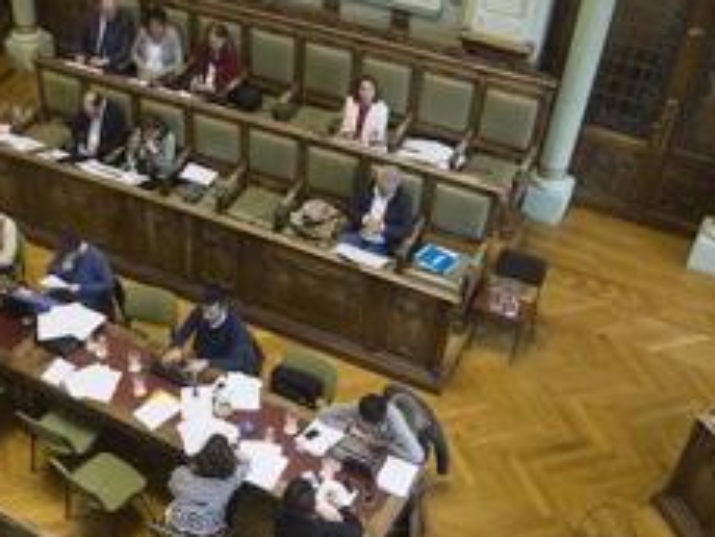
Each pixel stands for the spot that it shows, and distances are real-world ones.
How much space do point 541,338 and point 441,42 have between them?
8.89 ft

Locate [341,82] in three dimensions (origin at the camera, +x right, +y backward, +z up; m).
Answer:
(-0.18, -8.97, 1.58)

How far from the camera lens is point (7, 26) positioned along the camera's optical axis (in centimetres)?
1090

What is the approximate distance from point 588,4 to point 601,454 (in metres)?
3.42

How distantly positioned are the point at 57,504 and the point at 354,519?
2.14 m

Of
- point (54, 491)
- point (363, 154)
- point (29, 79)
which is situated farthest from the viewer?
point (29, 79)

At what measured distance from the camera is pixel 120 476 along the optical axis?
596cm

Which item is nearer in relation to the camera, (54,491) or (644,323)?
(54,491)

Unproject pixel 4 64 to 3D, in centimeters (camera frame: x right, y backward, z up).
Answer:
(-380, -1062, 219)

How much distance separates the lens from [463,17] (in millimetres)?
8748

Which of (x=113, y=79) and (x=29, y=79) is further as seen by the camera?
(x=29, y=79)

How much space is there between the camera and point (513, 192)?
28.2 feet

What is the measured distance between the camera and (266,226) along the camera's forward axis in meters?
7.67

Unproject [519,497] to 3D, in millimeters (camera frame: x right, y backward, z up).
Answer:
(1049, -6732, -1529)

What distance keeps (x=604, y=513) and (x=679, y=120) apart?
3.60m

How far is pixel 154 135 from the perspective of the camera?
8.08 meters

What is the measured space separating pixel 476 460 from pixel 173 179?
3250mm

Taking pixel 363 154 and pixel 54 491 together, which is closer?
pixel 54 491

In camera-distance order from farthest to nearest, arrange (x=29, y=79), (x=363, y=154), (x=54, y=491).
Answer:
(x=29, y=79)
(x=363, y=154)
(x=54, y=491)

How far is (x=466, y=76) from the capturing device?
854 centimetres

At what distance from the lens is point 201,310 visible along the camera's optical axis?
6.46 m

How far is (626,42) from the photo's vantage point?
867 cm

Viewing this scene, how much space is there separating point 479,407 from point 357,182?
1.97 metres
